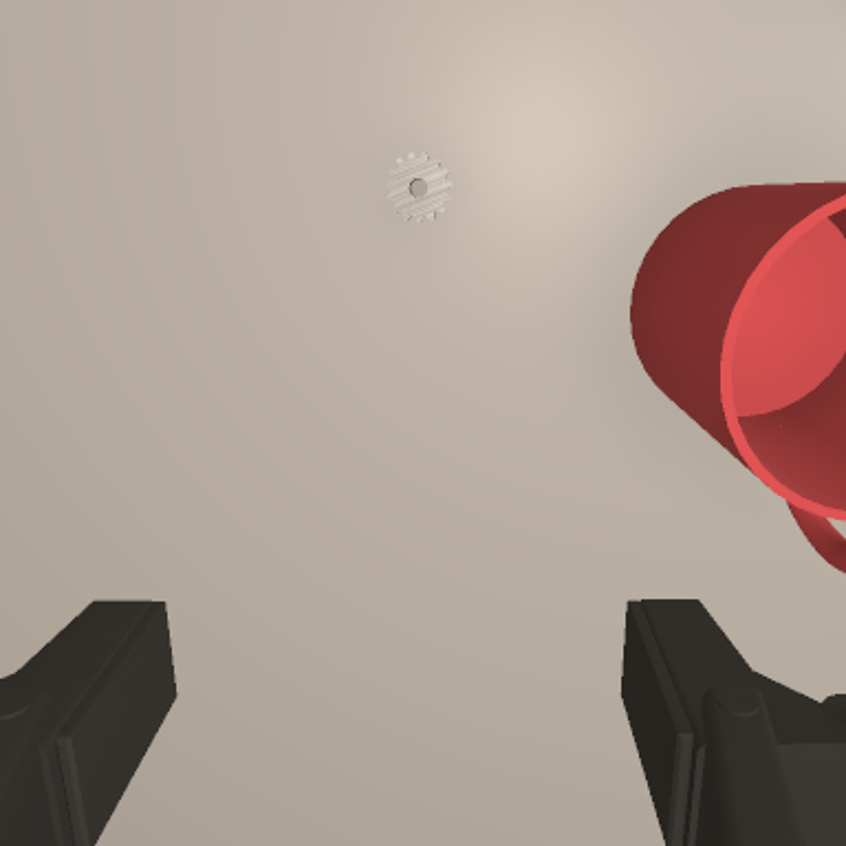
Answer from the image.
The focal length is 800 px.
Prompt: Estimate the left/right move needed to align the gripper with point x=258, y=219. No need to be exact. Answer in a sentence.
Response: Laterally, point x=258, y=219 lies away from the gripper tips by 7 cm to the left.

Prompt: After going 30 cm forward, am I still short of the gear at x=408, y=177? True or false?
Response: False.

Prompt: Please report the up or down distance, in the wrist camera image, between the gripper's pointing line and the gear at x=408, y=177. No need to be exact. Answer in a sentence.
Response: The up/down offset of the gear at x=408, y=177 from the tool axis, in the gripper frame, is 7 cm up.

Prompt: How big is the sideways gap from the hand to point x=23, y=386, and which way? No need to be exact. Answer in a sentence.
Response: Taken left-right from the claw, point x=23, y=386 is located 16 cm to the left.

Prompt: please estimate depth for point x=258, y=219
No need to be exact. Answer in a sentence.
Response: Point x=258, y=219 is at a depth of 29 cm.

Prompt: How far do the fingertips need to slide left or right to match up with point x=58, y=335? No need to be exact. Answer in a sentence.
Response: To line the gripper up with point x=58, y=335, it needs to move 14 cm to the left.

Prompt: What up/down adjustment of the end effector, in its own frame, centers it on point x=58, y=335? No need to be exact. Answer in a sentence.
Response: The gripper-frame vertical offset from the gripper line to point x=58, y=335 comes out to 1 cm up.

